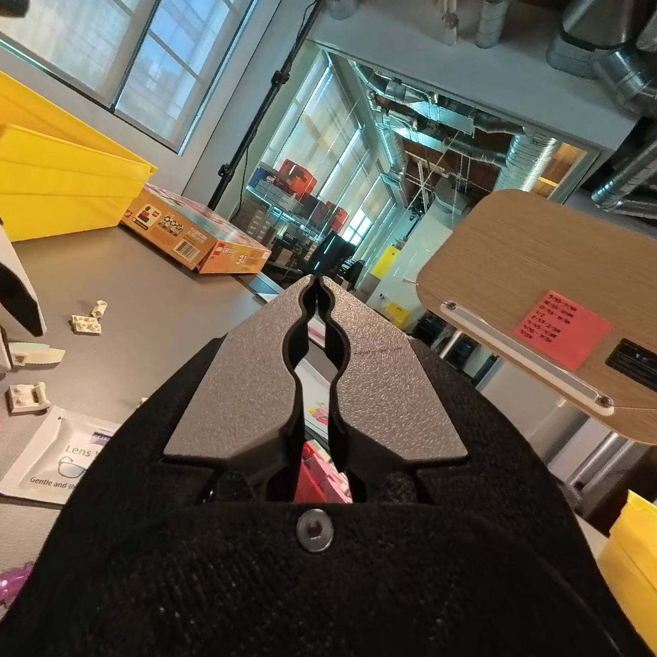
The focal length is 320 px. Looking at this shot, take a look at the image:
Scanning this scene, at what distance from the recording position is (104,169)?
1.023ft

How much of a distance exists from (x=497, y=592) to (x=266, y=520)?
0.034 meters

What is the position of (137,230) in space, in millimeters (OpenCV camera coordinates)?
(-279, -143, 449)

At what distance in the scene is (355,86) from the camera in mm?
4486

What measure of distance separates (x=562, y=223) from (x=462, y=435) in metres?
0.516

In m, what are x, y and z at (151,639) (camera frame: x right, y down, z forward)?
(-0.022, 0.039, 0.042)

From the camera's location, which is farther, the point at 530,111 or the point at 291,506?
the point at 530,111

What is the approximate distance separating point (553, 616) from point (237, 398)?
0.064 m

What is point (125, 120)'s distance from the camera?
253.6cm

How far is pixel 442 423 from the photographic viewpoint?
0.073m

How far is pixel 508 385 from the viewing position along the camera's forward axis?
372.1 centimetres

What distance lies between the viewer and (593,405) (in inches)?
14.65

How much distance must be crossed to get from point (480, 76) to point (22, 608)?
345.5cm

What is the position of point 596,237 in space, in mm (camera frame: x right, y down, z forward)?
(357, -124, 436)

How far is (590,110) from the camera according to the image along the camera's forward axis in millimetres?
2271

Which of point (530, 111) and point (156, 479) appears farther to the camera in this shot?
point (530, 111)

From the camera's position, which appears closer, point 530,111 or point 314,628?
point 314,628

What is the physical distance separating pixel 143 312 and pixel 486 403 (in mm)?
306

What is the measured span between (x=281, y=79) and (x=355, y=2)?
296.8cm

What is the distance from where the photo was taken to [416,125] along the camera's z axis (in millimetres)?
4012

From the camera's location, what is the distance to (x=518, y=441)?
0.070 metres
